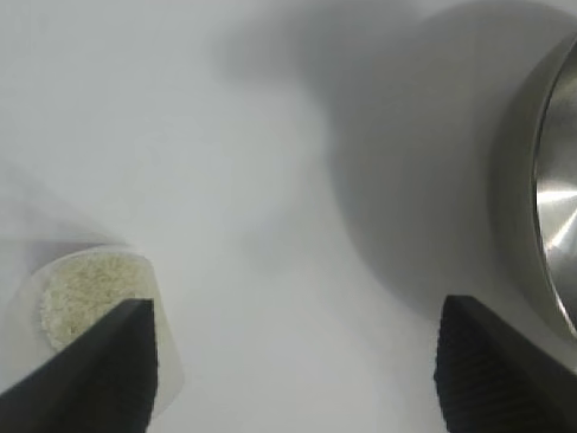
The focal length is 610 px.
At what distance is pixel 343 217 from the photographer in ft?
1.075

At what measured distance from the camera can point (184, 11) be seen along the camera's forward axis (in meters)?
0.311

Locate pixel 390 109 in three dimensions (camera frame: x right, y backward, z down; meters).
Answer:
(0.057, -0.337, -0.060)

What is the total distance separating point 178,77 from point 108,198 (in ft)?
0.230

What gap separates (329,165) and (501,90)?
0.374 ft

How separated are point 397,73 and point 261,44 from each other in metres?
0.077

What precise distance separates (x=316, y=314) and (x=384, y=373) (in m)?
0.053

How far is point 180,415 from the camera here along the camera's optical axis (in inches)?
12.56

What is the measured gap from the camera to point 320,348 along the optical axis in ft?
1.067

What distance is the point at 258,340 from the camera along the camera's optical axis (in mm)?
325

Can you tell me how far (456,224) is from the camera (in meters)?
0.348

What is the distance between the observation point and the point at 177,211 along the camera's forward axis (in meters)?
0.313

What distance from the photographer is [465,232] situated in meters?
0.350

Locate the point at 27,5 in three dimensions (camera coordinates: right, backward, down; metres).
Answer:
(-0.124, -0.295, -0.101)

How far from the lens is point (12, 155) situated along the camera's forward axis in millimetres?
296

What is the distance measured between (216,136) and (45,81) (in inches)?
3.36

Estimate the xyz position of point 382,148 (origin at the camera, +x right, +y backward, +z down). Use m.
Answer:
(0.052, -0.336, -0.038)

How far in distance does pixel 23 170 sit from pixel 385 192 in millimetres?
183
